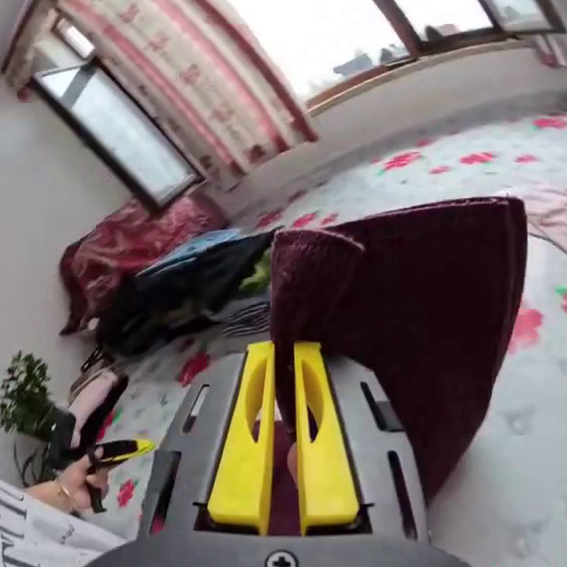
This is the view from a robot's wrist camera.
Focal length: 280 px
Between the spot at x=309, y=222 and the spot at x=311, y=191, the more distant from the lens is the spot at x=311, y=191.
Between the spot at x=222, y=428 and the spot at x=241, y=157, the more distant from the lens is the spot at x=241, y=157.
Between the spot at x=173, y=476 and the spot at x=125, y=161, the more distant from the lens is the spot at x=125, y=161.
